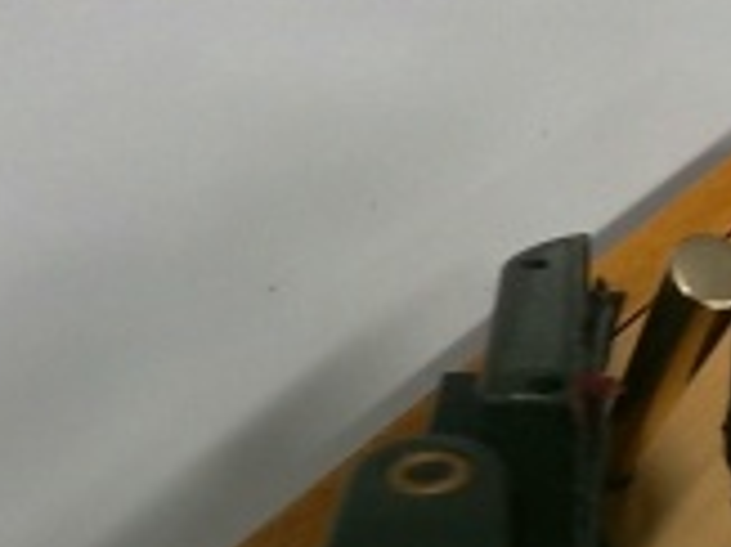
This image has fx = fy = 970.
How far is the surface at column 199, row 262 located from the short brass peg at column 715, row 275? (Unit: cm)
9

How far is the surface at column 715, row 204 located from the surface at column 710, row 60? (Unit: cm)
5

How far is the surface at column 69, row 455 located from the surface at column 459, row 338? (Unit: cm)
5

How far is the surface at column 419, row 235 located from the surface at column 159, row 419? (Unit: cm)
4

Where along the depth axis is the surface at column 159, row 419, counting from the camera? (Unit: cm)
13

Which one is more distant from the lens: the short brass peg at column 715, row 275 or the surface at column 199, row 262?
surface at column 199, row 262

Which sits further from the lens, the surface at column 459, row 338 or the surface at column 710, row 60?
surface at column 710, row 60

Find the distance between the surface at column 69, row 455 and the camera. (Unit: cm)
13

